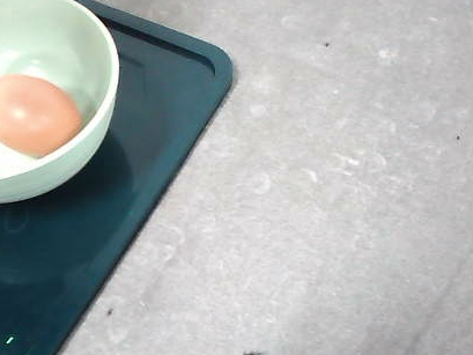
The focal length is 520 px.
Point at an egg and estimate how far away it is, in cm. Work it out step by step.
Pixel: (27, 112)
Edge pixels: (8, 146), (48, 82)
Size in pixels = sqrt((48 - 8)^2 + (146 - 82)^2) = 75 px
Physical size: about 4.1 cm
Distance from the camera = focal length * physical size / size in pixels = 520 * 4.1 / 75 = 28.4 cm
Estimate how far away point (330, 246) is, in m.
0.291
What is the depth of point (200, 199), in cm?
30.6
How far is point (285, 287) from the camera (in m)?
0.280
